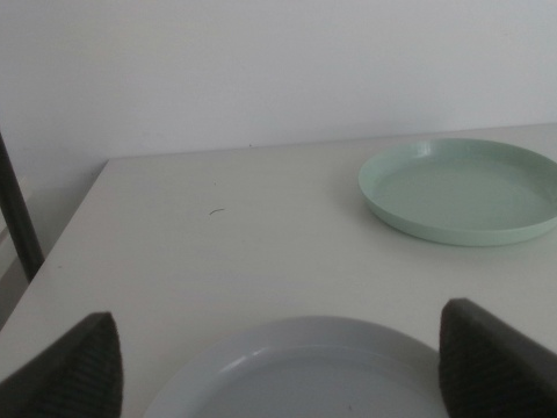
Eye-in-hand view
The lateral correction needed for the grey bowl at (304, 369) is to the right.
Looking down the gripper's axis, the fingertips are behind the grey bowl at (304, 369) by 173 millimetres.
